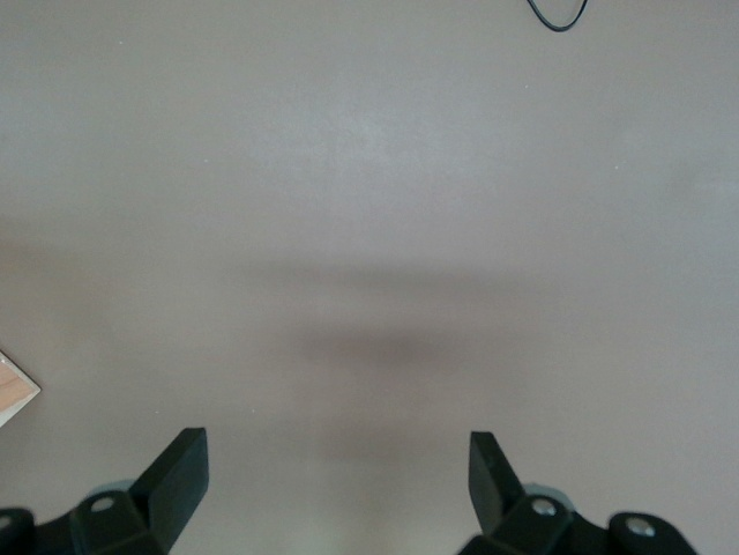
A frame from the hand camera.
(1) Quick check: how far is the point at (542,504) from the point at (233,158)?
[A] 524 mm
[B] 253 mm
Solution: A
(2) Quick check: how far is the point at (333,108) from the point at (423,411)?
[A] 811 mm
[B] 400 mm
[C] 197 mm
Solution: B
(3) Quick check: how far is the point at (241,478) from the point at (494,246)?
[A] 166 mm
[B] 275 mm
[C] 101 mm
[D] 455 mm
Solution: D
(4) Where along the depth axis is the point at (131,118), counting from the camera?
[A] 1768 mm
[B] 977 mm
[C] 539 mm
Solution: C
